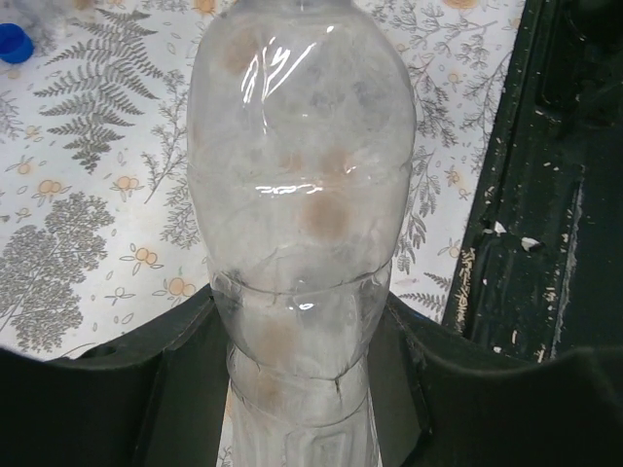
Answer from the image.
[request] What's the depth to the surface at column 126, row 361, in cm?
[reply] The surface at column 126, row 361 sits about 6.7 cm away.
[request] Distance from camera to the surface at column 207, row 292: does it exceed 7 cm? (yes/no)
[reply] Yes.
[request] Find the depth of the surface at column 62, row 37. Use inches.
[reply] Roughly 12.9 in from the viewpoint.
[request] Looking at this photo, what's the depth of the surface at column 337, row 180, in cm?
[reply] Estimated at 9.2 cm.
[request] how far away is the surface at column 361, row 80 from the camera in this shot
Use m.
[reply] Somewhere near 0.093 m.
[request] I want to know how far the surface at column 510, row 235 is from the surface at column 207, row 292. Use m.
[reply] Estimated: 0.278 m.
